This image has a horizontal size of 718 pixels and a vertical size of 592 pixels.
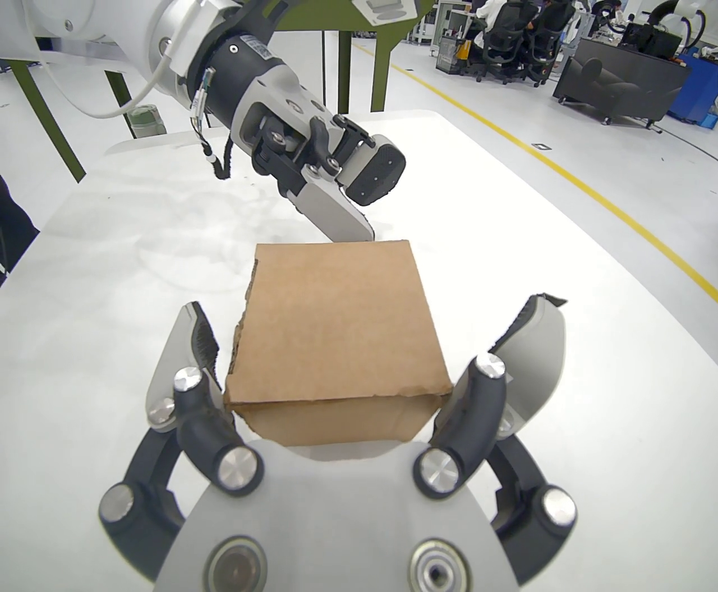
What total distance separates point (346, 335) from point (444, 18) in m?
5.767

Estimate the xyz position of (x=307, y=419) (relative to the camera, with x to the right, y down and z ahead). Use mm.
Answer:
(-14, 49, 98)

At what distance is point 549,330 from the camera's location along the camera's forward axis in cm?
7.5

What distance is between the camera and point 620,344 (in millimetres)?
181

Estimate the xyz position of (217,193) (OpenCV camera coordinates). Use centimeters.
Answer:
(-15.5, -11.4, 32.8)

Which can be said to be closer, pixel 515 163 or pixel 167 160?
pixel 167 160

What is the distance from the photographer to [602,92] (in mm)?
2320

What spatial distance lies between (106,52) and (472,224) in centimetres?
32.6

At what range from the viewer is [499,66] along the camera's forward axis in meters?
3.197

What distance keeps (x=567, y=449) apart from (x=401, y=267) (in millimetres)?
148

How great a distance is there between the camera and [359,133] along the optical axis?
0.204 m

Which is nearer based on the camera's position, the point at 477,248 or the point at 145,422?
the point at 145,422

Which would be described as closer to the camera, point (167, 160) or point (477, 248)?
point (477, 248)

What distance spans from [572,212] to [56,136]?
6.675ft

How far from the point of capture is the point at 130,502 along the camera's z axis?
0.060m

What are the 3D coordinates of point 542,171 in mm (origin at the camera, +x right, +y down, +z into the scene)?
(1332, -770, 1698)

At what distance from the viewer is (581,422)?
5.92 inches

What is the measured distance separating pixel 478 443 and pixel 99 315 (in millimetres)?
277

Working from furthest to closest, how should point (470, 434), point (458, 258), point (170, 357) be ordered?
point (458, 258)
point (170, 357)
point (470, 434)

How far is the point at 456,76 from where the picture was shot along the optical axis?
3391 mm

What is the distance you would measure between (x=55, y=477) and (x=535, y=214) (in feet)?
1.467

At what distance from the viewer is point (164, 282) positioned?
23.4 centimetres

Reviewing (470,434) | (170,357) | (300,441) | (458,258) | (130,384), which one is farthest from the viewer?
(458,258)
